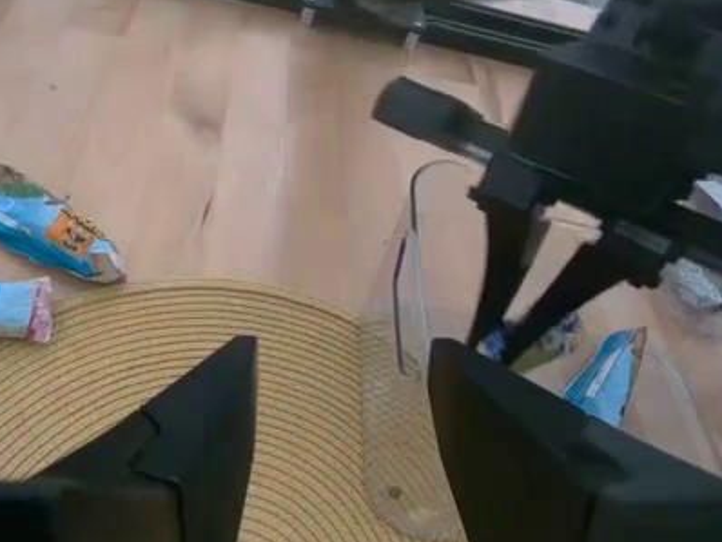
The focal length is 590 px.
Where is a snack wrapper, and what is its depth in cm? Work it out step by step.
Pixel: (13, 211)
Edges: (10, 248), (47, 192)
Size in pixels = √((47 - 10)² + (248 - 192)²) = 67 px
Real size ≈ 3.8 cm
Distance from the camera = focal length · real size / size in pixels = 590 · 3.8 / 67 = 33.5 cm
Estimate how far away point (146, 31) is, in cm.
50.3
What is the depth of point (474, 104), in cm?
54.9
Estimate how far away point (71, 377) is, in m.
0.30
